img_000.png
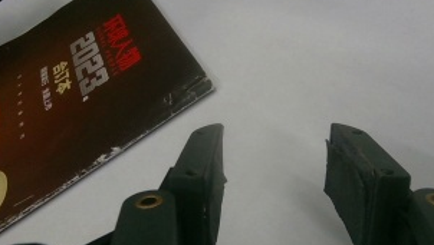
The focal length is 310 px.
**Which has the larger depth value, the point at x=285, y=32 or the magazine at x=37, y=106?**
That would be the magazine at x=37, y=106.

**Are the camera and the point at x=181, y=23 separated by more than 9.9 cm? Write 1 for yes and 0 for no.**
1

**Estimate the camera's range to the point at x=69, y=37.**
Estimated at 28.8 cm.

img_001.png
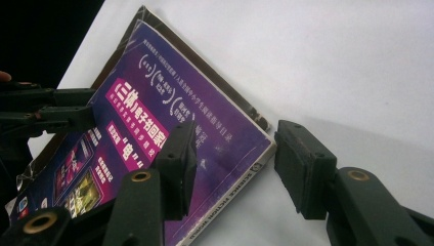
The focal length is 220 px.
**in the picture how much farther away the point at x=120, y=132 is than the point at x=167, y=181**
11.7 cm more distance.

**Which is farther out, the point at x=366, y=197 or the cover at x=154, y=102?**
The cover at x=154, y=102, by depth.

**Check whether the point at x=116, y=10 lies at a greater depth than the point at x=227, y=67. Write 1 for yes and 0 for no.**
1

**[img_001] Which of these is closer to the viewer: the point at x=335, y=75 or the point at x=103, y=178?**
The point at x=335, y=75 is in front.

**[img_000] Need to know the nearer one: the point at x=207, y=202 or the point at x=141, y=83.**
The point at x=207, y=202 is closest.

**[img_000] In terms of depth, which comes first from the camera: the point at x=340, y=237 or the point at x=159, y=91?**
Looks like the point at x=340, y=237.

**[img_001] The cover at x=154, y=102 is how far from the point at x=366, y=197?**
My estimate is 15.1 cm.

